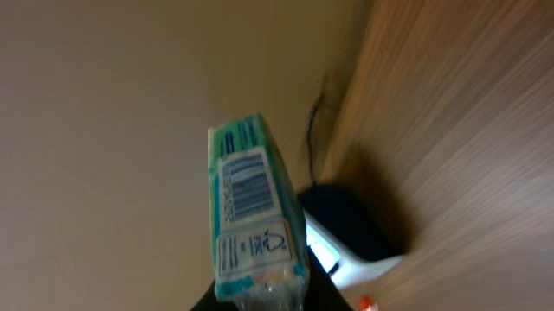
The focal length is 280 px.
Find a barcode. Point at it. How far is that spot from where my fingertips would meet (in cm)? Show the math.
Where the fingertips would meet: at (273, 257), depth ≈ 9.5 cm
Barcode: at (247, 190), depth ≈ 7.9 cm
Forward = object depth - fingertip depth = 7.9 - 9.5 = -1.6 cm
Right of the fingertips ≈ -0.7 cm
Down from the fingertips ≈ -2.5 cm
Total distance = sqrt(forward^2 + right^2 + down^2) = sqrt((-1.6)^2 + (-0.7)^2 + (-2.5)^2) = 3.0 cm
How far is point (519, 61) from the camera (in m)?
0.144
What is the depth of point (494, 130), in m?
0.166
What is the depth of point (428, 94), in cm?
19.9
